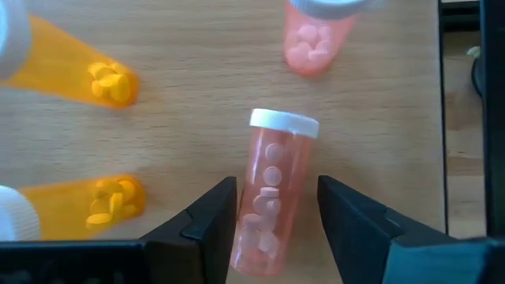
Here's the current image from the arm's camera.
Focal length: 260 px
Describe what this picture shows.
A black two-fingered gripper is positioned around a pinkish-orange container with a white cap, with another pink container and two yellow-orange ones nearby.
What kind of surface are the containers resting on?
A wood-grain surface
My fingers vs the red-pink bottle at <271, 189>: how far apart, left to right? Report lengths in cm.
left by 0.5
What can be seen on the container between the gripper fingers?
Rounded, pale pink shapes
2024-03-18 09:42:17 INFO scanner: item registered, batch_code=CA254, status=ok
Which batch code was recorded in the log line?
CA254
